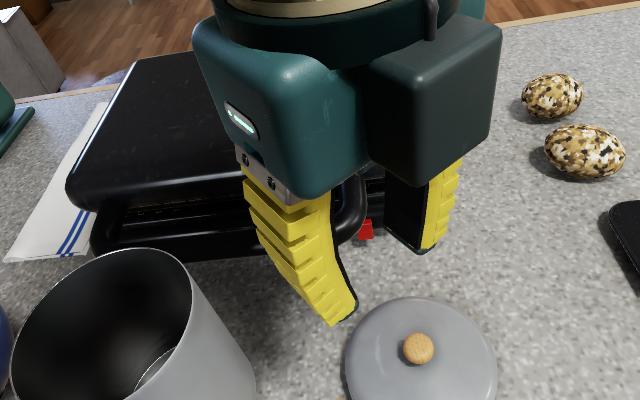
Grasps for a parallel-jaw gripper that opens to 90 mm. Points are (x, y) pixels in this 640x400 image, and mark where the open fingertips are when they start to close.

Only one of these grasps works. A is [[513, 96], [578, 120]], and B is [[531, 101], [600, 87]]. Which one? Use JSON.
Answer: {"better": "A", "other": "finger_hits_object"}

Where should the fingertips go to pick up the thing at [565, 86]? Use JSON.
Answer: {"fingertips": [[510, 108], [592, 98]]}

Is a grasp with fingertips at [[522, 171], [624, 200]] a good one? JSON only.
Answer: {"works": false, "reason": "misses"}

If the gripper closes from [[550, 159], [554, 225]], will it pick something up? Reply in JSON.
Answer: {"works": false, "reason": "finger_hits_object"}

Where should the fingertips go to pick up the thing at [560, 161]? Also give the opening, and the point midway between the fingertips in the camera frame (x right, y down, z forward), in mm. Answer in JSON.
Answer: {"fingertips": [[532, 155], [635, 160]], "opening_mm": 90, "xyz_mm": [257, -41, 430]}

